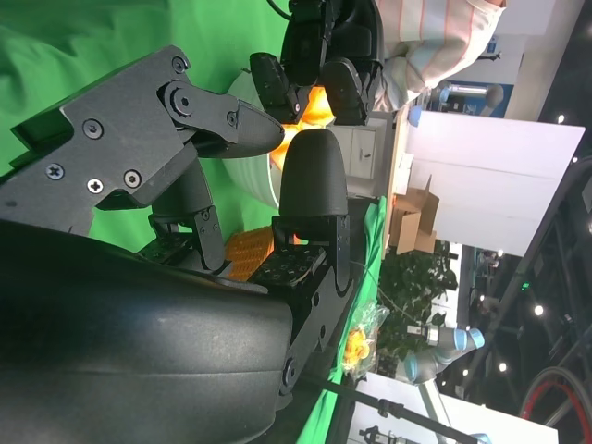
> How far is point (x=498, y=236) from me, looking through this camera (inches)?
104.3 inches.
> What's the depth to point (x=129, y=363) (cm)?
6.8 centimetres.
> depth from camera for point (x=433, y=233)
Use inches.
101.5 inches.
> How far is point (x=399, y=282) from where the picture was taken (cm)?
455.3 centimetres.
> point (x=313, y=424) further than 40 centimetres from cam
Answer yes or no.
Yes.
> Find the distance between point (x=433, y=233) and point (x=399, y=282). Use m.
2.112 metres.
